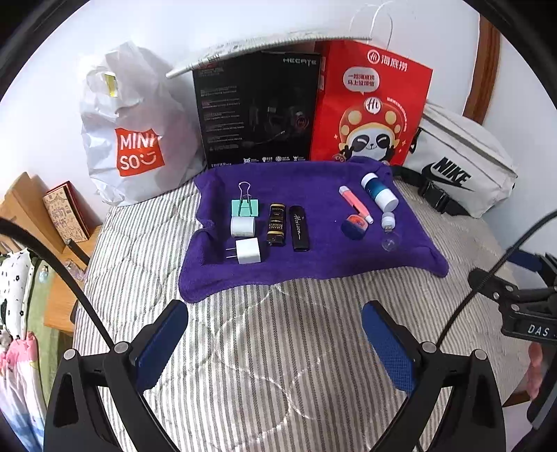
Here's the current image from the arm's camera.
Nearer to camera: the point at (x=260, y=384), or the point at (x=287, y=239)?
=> The point at (x=260, y=384)
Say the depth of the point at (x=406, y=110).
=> 305 millimetres
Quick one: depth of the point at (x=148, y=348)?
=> 67 millimetres
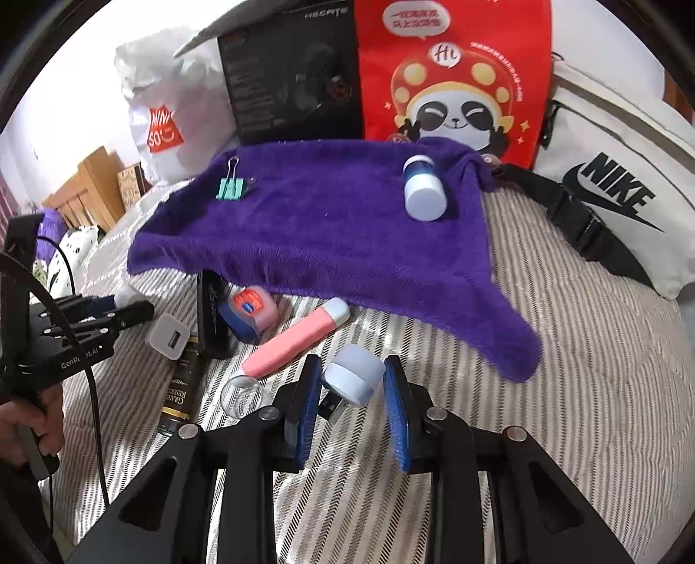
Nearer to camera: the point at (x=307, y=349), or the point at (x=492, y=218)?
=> The point at (x=307, y=349)
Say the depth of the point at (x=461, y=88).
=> 216 millimetres
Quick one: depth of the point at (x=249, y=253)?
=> 171 millimetres
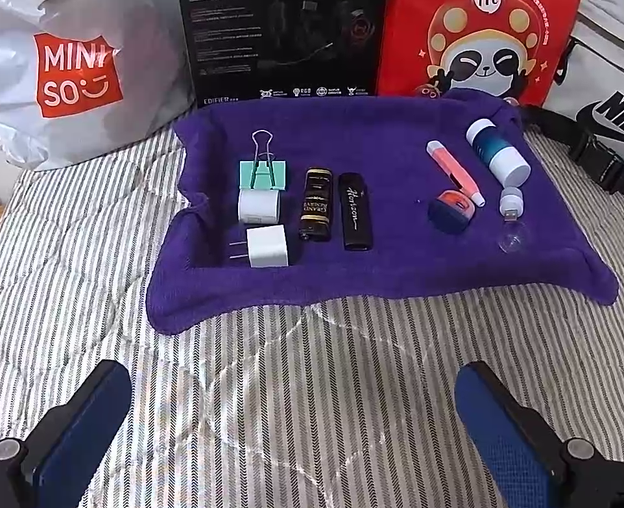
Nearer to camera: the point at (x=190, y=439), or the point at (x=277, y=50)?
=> The point at (x=190, y=439)
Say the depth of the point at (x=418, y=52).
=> 374 millimetres
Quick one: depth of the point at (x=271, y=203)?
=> 311 millimetres
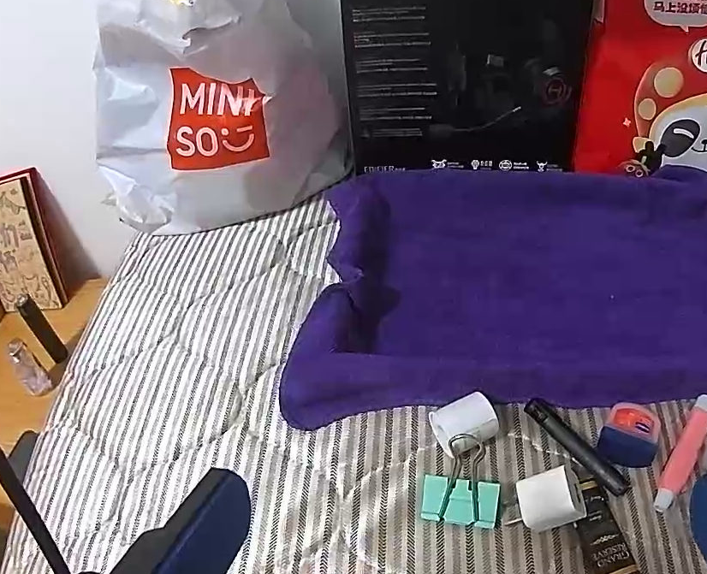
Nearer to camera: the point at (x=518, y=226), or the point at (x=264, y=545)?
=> The point at (x=264, y=545)
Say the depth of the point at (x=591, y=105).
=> 404 millimetres
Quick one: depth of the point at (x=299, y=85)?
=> 401 millimetres
